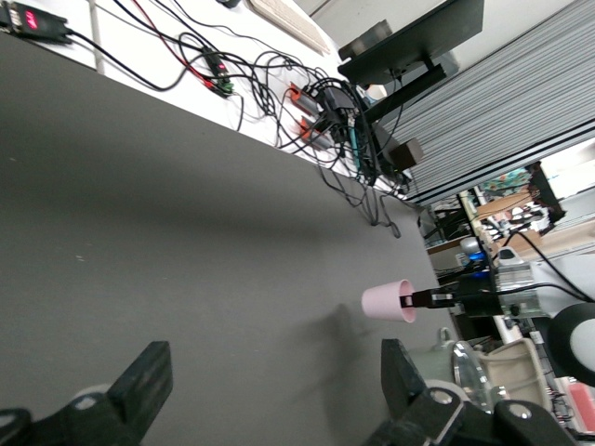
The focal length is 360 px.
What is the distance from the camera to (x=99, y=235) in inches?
14.98

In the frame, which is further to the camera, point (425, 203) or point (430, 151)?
point (430, 151)

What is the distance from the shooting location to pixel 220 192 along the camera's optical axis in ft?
1.834

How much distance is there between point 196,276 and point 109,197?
0.139 metres

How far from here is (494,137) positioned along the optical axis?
86.95 inches

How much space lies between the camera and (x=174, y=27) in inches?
24.88

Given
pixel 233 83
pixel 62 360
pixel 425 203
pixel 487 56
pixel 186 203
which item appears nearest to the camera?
pixel 62 360

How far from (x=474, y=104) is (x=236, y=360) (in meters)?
2.399

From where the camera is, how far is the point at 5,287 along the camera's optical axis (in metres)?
0.299

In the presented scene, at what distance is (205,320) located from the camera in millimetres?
448

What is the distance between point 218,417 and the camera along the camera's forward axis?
0.409m

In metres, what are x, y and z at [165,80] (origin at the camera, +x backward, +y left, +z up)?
(-0.560, 0.212, 0.229)

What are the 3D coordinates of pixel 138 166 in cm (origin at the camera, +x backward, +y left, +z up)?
(-45.4, 20.4, 7.6)

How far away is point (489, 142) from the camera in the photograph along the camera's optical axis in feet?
7.296

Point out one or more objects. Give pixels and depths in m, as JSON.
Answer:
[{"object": "cup", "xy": [389, 300], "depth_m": 0.642}]

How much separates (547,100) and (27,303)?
254.1 centimetres

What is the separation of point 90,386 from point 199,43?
23.64 inches

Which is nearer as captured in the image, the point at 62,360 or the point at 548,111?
the point at 62,360
